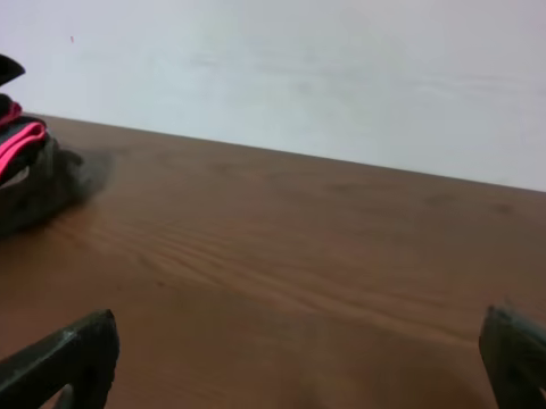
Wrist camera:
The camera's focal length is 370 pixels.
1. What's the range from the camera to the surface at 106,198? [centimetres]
Around 50.9 cm.
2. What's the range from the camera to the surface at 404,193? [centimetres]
Around 52.3 cm.
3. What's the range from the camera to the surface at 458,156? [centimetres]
Around 54.4 cm.
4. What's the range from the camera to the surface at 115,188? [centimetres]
Around 53.5 cm.
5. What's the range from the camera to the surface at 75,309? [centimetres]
Around 33.4 cm.
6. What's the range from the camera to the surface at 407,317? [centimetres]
Around 32.0 cm.
